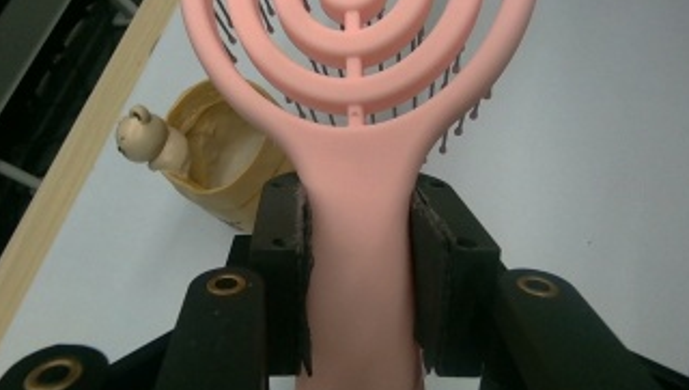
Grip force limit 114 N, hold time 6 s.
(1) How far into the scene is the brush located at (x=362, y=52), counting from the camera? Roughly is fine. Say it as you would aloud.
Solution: nine centimetres
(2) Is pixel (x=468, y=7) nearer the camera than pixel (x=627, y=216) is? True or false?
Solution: true
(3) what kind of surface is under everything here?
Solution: It's a plain, pale grey-white flat surface with a light wood strip along the left.
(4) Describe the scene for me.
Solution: A black two-jaw gripper is holding a pink hairbrush by its handle, with the ringed, open head pointing away from the gripper. Behind it to the left is a yellowish-tan cup-like container with a small bear figure on its rim. They're over a pale surface with a light wood strip along the left side and a dark area beyond it.
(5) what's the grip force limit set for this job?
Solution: 114 N
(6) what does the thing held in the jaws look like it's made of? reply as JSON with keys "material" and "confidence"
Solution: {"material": "plastic", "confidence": "high"}
